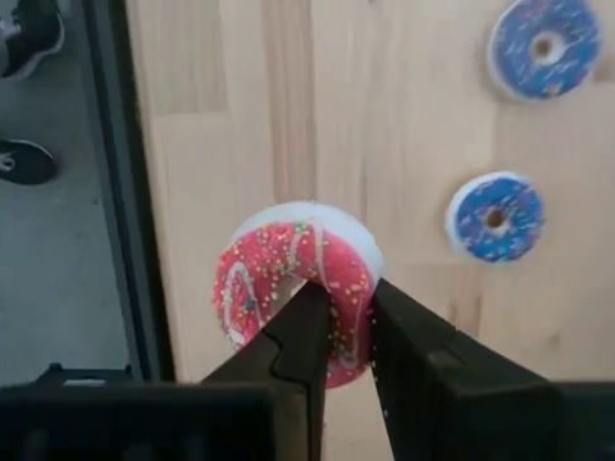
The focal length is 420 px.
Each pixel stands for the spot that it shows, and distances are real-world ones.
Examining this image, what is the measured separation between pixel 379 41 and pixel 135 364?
0.232 metres

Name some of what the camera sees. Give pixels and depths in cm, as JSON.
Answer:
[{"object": "small red-pink donut", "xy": [276, 277], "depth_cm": 9.1}]

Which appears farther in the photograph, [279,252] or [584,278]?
[584,278]

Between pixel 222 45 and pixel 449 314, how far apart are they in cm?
19.3

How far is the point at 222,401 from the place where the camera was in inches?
1.34

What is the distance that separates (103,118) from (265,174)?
9.1 cm

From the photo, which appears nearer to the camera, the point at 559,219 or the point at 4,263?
the point at 559,219

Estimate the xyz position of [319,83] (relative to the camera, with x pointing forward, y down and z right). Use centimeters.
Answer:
(21.1, -7.5, 0.6)

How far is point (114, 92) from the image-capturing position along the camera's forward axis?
21.4 centimetres

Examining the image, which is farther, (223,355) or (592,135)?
(223,355)

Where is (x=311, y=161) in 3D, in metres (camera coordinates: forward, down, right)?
(0.222, -0.037, 0.003)

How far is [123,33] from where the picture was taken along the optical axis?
211 mm

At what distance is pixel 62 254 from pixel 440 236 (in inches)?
40.91

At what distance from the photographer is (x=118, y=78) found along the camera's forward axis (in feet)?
0.697

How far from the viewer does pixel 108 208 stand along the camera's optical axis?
0.755 feet

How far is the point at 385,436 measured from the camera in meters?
0.266

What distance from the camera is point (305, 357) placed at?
2.47 inches

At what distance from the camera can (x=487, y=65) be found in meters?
0.203
